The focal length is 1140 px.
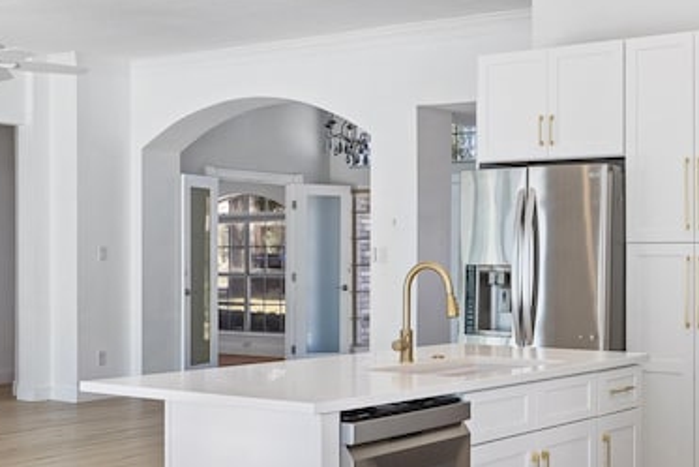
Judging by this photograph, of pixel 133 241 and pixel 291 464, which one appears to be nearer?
pixel 291 464

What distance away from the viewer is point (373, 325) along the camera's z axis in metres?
8.12

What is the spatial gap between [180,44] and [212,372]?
19.0 feet

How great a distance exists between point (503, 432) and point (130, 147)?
689cm

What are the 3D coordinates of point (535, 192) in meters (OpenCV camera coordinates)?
(0.91, -0.20, 5.51)

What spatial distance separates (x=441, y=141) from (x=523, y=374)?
187 inches

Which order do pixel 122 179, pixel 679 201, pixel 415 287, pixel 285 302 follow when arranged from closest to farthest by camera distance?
pixel 679 201
pixel 415 287
pixel 122 179
pixel 285 302

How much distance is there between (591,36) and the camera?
19.7 ft

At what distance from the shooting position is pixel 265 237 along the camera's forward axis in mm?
12779

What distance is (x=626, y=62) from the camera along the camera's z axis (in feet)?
17.8

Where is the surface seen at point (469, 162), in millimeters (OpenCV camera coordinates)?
(1346, -799, 12702)

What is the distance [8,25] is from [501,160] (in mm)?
4076

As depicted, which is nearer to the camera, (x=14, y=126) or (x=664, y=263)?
(x=664, y=263)

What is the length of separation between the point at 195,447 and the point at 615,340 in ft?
9.51

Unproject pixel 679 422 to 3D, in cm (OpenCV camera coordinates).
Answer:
(156, 89, 524)

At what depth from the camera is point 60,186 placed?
9.48 m

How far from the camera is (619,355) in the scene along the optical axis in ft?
13.4

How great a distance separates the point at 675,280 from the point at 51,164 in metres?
5.89

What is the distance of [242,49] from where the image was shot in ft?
29.1

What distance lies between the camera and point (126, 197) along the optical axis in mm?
9782

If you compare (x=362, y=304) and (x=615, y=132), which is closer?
(x=615, y=132)

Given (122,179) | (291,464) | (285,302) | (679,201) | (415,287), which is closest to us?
(291,464)

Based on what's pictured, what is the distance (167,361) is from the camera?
32.2ft
